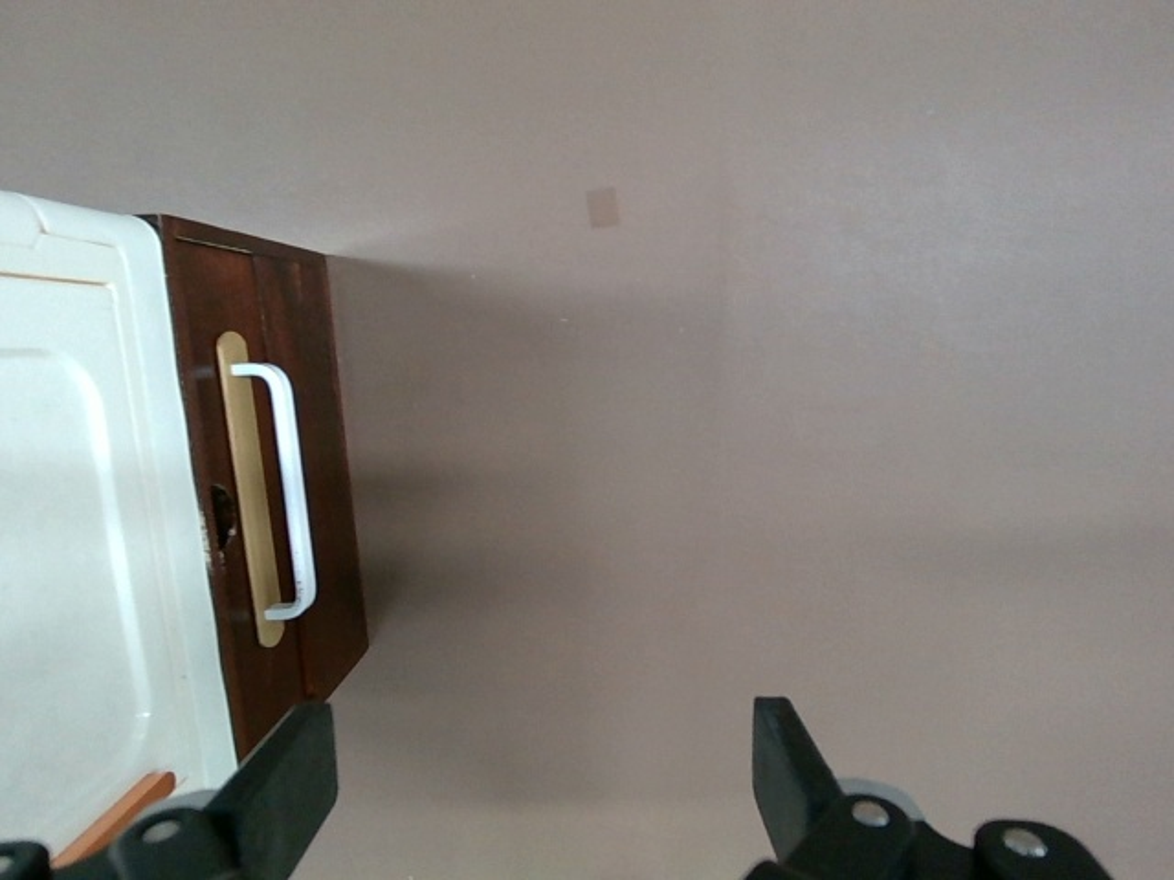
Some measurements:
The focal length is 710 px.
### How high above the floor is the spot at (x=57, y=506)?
30.2 centimetres

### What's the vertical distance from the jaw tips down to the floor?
44.1 centimetres

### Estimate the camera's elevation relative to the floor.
59.2 centimetres

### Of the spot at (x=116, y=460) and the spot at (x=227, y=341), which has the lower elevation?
the spot at (x=227, y=341)

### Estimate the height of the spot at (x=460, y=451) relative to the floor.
0.0 centimetres

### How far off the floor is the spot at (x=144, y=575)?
26.0 centimetres

